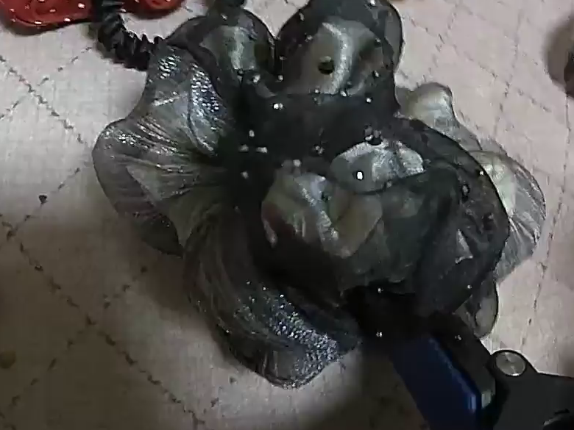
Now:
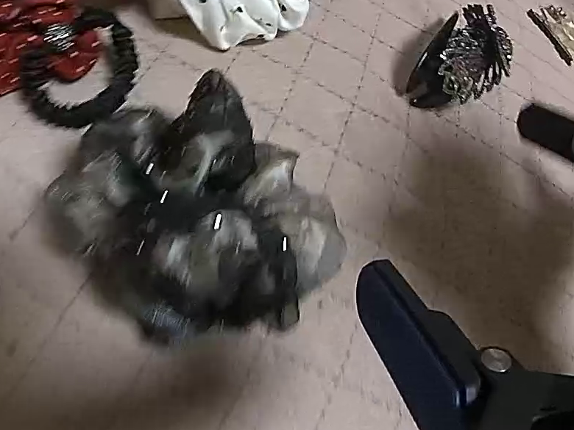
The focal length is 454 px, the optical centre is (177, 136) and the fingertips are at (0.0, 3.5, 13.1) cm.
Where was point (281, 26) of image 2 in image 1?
out of view
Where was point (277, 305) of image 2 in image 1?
[476, 284]
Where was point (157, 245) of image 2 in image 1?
[271, 191]
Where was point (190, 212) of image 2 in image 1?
[323, 135]
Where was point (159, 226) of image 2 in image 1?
[272, 161]
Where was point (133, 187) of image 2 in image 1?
[229, 119]
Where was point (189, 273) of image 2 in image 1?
[333, 227]
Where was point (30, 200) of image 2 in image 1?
[78, 149]
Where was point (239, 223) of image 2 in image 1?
[403, 150]
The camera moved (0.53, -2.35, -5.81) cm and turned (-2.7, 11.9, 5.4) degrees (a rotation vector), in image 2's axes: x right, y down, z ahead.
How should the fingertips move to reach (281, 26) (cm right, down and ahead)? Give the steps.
Match in image 1: out of view, so can't triangulate
Depth by eye ≈ 24.2 cm
Right of the camera ≈ 5.8 cm
Down from the camera ≈ -6.1 cm
From the fingertips = (right, down, depth) - fingertips = (5.8, -6.1, 24.2) - (0.0, 3.5, 13.1) = (5.8, -9.6, 11.1) cm
Between the fingers? no
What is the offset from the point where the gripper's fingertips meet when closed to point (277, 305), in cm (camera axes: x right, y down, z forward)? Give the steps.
Match in image 1: (476, 284)
Lens distortion: too large to triangulate
Depth by eye ≈ 13.1 cm
Right of the camera ≈ 3.1 cm
Down from the camera ≈ 5.2 cm
From the fingertips = (right, down, depth) - fingertips = (3.1, 5.2, 13.1) - (0.0, 3.5, 13.1) = (3.1, 1.7, 0.0) cm
Between the fingers? maybe
